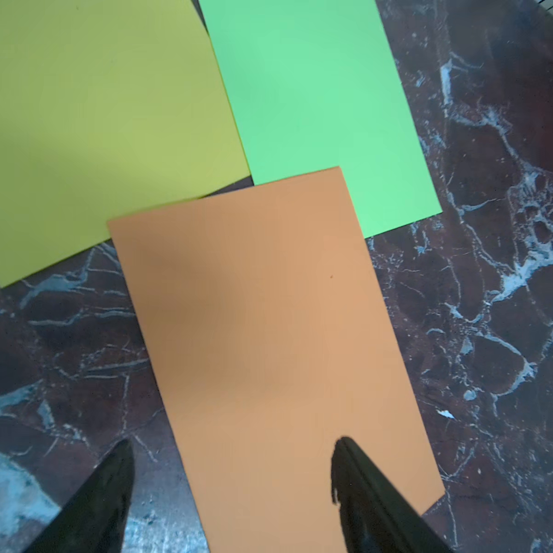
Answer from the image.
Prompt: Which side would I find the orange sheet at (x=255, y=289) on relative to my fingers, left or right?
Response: right

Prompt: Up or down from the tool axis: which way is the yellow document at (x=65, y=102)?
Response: up

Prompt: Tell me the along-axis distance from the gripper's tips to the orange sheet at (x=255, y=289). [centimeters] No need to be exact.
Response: 9 cm

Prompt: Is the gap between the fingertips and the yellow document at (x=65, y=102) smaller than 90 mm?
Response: no

